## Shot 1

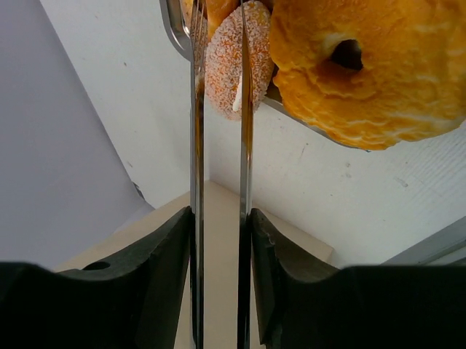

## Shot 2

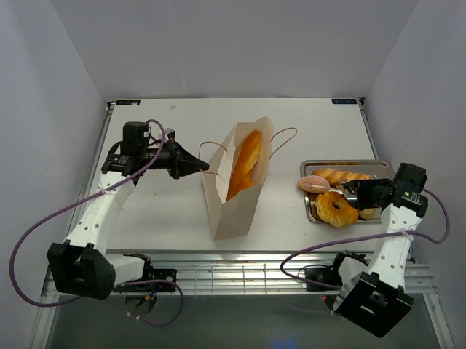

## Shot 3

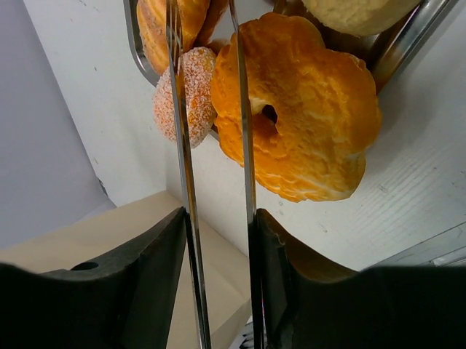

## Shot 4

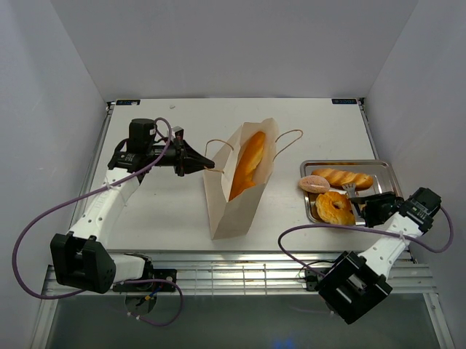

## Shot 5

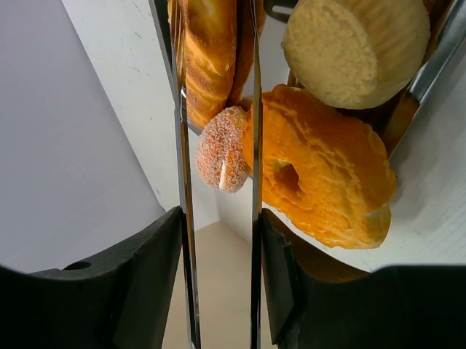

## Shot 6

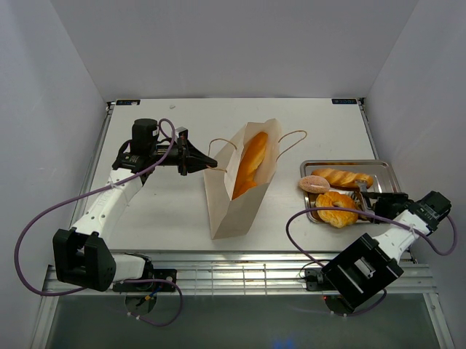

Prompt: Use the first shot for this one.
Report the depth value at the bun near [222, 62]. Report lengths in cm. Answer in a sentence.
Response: From where the picture was taken, the bun near [222, 62] is about 23.5 centimetres away.

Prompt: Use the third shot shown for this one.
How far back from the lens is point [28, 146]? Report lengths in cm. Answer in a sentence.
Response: Point [28, 146] sits 73.6 centimetres from the camera.

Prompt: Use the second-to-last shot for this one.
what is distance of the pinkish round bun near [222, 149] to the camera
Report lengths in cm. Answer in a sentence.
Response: The depth of the pinkish round bun near [222, 149] is 27.8 centimetres.

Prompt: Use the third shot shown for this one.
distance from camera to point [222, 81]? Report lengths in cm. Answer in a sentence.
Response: In camera coordinates, point [222, 81] has a depth of 21.1 centimetres.

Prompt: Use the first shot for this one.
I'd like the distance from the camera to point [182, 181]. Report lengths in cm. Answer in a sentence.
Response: The distance from the camera to point [182, 181] is 67.2 centimetres.

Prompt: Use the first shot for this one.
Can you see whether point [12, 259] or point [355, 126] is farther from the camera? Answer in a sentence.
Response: Out of point [12, 259] and point [355, 126], the one further from the camera is point [12, 259].

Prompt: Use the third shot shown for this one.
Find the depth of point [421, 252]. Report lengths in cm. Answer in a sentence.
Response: In camera coordinates, point [421, 252] has a depth of 22.7 centimetres.

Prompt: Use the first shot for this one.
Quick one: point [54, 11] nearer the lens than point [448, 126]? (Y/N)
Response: N.

